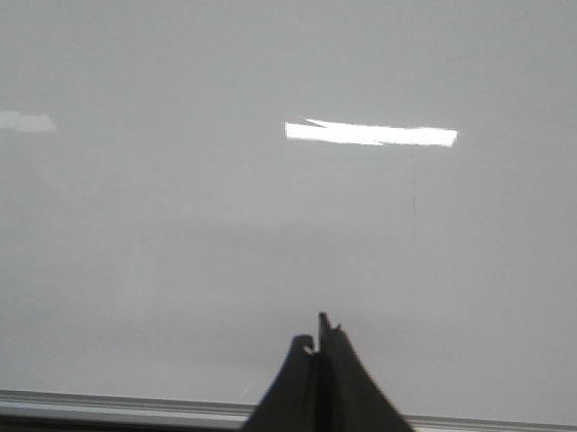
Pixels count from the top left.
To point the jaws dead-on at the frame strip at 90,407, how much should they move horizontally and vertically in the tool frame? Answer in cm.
left: 16.5 / down: 17.6
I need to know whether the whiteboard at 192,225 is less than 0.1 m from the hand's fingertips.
No
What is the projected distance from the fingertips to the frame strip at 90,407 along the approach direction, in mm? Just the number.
202
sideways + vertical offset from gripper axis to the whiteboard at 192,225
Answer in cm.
left: 8.8 / down: 4.7
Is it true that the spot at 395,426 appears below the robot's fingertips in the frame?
Yes
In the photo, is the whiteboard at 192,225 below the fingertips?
No
